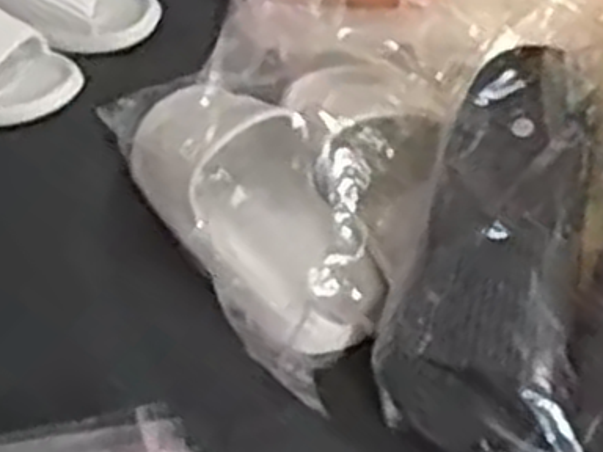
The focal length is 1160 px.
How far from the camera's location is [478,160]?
0.717 m

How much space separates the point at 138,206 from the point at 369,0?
0.862 ft

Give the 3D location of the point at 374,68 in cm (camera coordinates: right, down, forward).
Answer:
(5.6, -12.1, 88.6)

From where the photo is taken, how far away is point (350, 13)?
92.1 cm

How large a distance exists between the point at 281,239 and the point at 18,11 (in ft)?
1.147

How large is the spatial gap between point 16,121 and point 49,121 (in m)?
0.026

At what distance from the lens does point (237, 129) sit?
0.809m

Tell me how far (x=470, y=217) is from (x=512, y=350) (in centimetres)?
8.4

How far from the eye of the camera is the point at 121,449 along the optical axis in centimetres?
61.3

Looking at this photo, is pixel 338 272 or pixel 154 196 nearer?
pixel 338 272

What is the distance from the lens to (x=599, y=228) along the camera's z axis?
699 millimetres

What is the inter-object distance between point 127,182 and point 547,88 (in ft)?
1.051

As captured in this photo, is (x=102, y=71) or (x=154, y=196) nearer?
(x=154, y=196)

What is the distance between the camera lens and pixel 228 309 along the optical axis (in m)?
0.733

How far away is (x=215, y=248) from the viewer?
762 millimetres

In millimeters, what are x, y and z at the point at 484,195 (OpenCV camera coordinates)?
(109, -18, 690)

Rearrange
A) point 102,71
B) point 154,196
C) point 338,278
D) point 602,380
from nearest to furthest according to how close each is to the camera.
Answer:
point 602,380
point 338,278
point 154,196
point 102,71

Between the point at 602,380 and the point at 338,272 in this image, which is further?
the point at 338,272

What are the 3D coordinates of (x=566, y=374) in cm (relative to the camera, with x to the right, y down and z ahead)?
(14.8, 8.3, 64.9)

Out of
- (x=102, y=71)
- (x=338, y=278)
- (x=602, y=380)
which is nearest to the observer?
(x=602, y=380)

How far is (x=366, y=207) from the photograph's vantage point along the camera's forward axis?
0.756 meters

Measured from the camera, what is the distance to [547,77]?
71.9 centimetres

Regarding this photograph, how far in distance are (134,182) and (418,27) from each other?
0.248 metres
